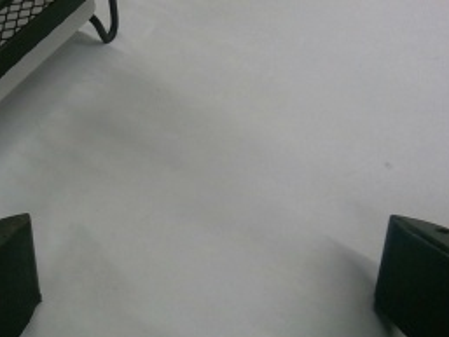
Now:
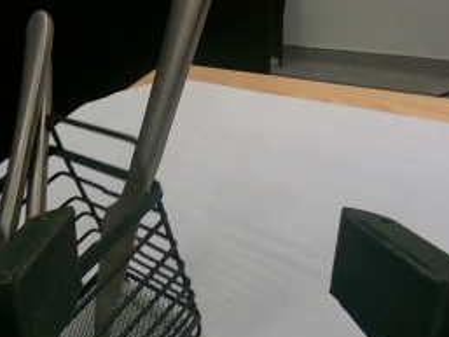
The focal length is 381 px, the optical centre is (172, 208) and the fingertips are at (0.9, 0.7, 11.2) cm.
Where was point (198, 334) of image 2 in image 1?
[112, 32]
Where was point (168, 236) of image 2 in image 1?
out of view
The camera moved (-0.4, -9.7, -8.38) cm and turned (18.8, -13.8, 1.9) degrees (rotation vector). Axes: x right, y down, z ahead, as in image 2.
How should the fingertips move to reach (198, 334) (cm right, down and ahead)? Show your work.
In image 1: (112, 32)
Lens distortion: small
Without the rotation = (112, 32) rotated by (-18.8, 13.8, -1.9) degrees = (203, 170)
Disparity in y = 170 - 334 = -164 px
Pixels from centre = 170 - 208 = -38 px
Depth = (focal length * move down - pixels from centre * move ahead) / disparity = (381 * (-9.7) - (-38) * (-8.38)) / (-164) = (-3695.7 - 318.44) / (-164) = -4014.14 / (-164) = 24.5 cm
Right of the camera = (x - centre x) * depth / focal length = (198 - 172) * 24.5 / 381 = 1.7 cm
Down from the camera = (y - centre y) * depth / focal length = (334 - 208) * 24.5 / 381 = 8.1 cm
From the fingertips = (right, down, depth) - fingertips = (1.7, 8.1, 24.5) - (0.9, 0.7, 11.2) = (0.8, 7.4, 13.3) cm
Between the fingers? no
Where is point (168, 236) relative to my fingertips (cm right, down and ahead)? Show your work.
In image 1: out of view, so can't triangulate
Depth by eye ≈ 17.9 cm
Right of the camera = (x - centre x) * depth / focal length = (168 - 172) * 17.9 / 381 = -0.2 cm
Down from the camera = (y - centre y) * depth / focal length = (236 - 208) * 17.9 / 381 = 1.3 cm
From the fingertips = (right, down, depth) - fingertips = (-0.2, 1.3, 17.9) - (0.9, 0.7, 11.2) = (-1.1, 0.6, 6.7) cm
Between the fingers? no
